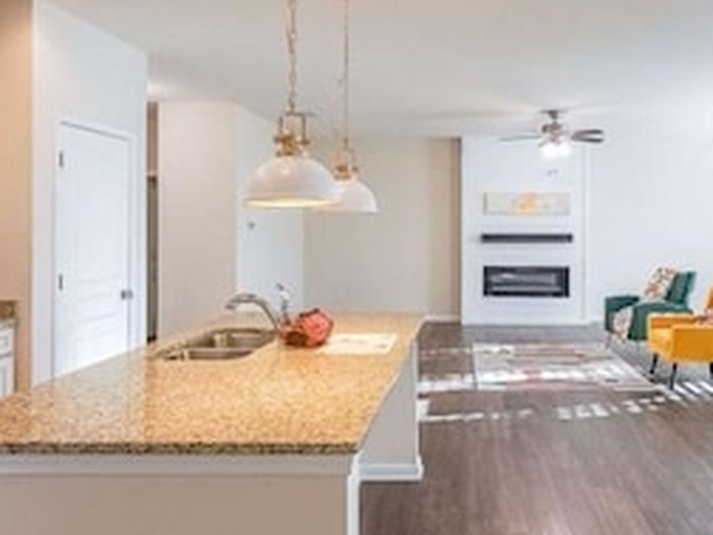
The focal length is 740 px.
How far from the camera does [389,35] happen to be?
4.79 meters

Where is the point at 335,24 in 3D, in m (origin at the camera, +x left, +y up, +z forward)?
(0.09, 1.52, 4.57)

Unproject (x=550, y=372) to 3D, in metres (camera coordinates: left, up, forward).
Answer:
(-1.91, -1.00, 6.95)

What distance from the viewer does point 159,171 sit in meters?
7.96

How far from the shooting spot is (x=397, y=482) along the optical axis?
4171mm

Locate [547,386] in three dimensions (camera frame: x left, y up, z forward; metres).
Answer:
(-1.73, -1.04, 6.39)

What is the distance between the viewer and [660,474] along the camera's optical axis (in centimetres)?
412

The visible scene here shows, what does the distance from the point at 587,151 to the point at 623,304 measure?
2.61 m

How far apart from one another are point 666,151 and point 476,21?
6.64 meters

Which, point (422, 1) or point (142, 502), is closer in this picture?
point (142, 502)

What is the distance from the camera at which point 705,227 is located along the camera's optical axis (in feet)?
32.2

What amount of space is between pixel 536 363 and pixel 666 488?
345cm

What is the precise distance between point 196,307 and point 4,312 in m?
3.62

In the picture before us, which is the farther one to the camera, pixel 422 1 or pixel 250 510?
pixel 422 1

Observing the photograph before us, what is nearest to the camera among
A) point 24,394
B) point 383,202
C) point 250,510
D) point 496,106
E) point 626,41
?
point 250,510

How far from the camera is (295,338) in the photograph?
330 cm

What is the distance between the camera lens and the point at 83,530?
6.40 ft

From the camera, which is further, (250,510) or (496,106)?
(496,106)

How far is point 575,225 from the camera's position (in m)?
9.86

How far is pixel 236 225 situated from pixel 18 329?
3742 millimetres

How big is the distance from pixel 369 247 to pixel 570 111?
3785 mm

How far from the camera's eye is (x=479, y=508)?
3748mm

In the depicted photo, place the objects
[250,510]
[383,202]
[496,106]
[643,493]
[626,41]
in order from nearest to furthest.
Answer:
[250,510] → [643,493] → [626,41] → [496,106] → [383,202]
